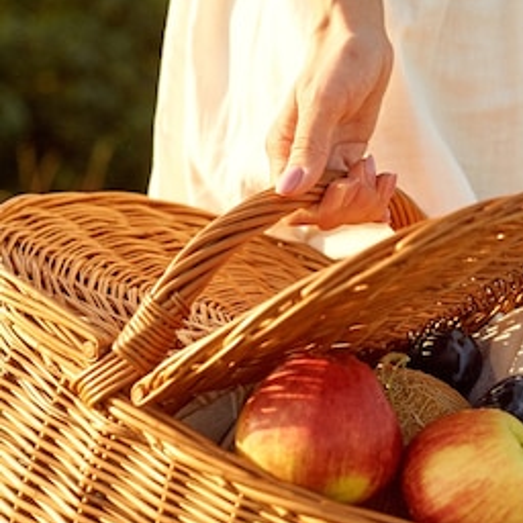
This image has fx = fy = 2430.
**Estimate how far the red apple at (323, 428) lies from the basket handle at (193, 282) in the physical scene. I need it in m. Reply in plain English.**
Close to 0.093m.

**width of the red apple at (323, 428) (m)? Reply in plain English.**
I'd estimate 0.078m.

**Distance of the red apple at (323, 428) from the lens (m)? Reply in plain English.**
It's 1.155m away.

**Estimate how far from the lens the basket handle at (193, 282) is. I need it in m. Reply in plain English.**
Looks like 1.161m.

